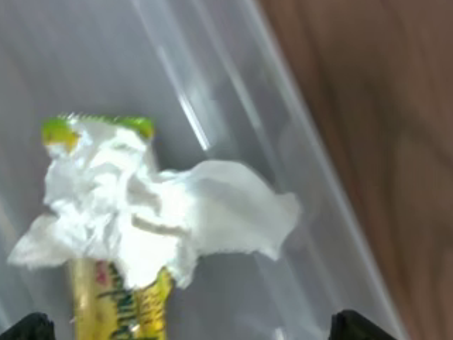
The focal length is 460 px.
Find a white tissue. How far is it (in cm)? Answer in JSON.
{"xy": [143, 217], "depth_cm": 20.9}
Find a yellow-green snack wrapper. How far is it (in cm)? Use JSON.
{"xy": [120, 315], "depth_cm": 22.3}
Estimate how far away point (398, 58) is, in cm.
30.3
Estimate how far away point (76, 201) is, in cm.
20.6
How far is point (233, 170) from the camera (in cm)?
21.1
